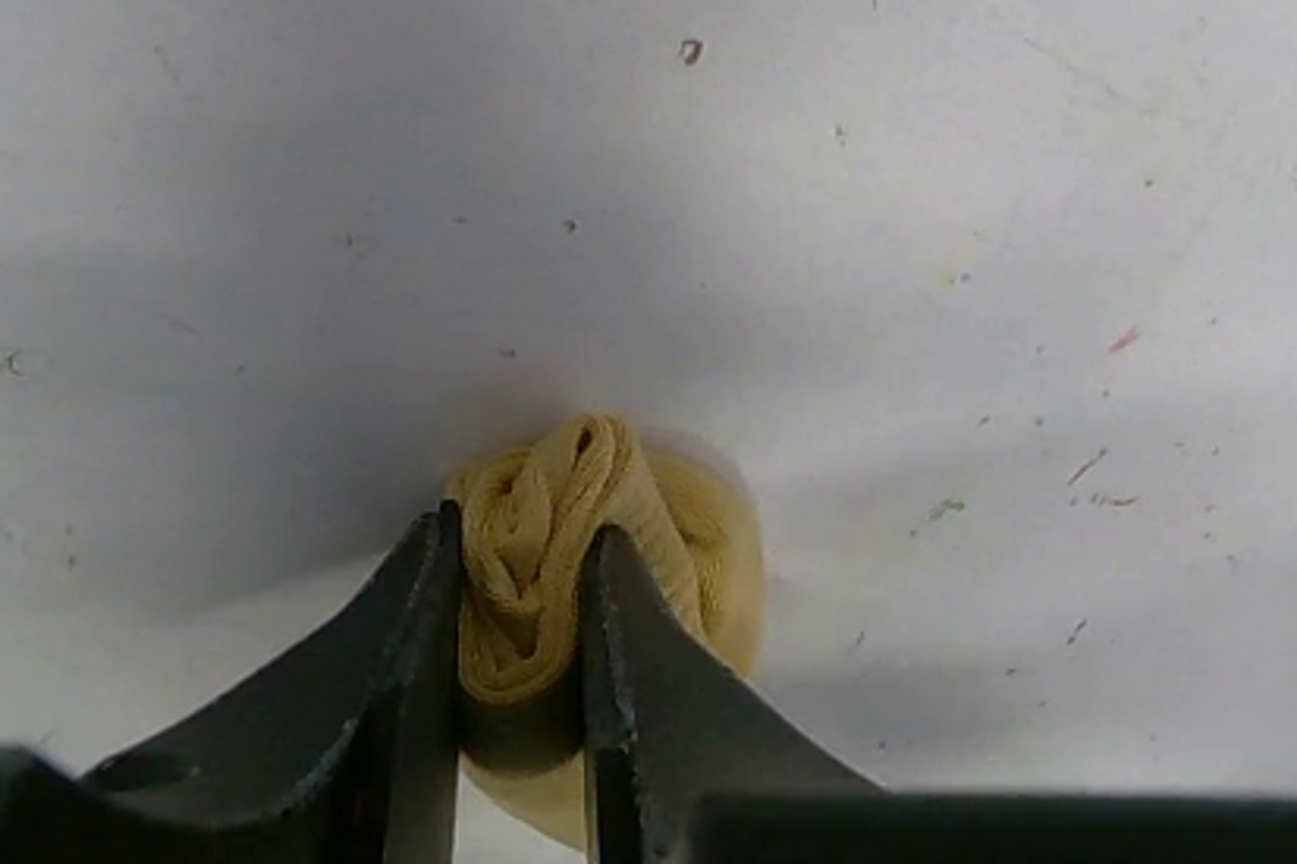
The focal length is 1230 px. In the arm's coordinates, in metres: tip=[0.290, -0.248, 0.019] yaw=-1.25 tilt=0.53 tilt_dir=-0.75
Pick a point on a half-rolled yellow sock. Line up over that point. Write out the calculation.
Half-rolled yellow sock: pixel (538, 501)
Spot straight below the gripper: (530, 546)
Gap right in the picture ~ 0.001 m
Gap up in the picture ~ 0.006 m
Picture right, in the arm's axes = (cos(yaw), sin(yaw)) = (cos(-1.25), sin(-1.25)) = (0.315, -0.949)
Picture up, in the arm's axes = (-sin(yaw), cos(yaw)) = (0.949, 0.315)
Move = gap right * picture right + gap up * picture up = 0.001 * (0.315, -0.949) + 0.006 * (0.949, 0.315) = (0.006, 0.001) m
New position = tip + move = (0.290, -0.248) + (0.006, 0.001) = (0.296, -0.247) m
Length of the move = sqrt(0.006**2 + 0.001**2) = 0.006 m
Lined up already (within 0.02 m)? 0.006 < 0.02, so yes
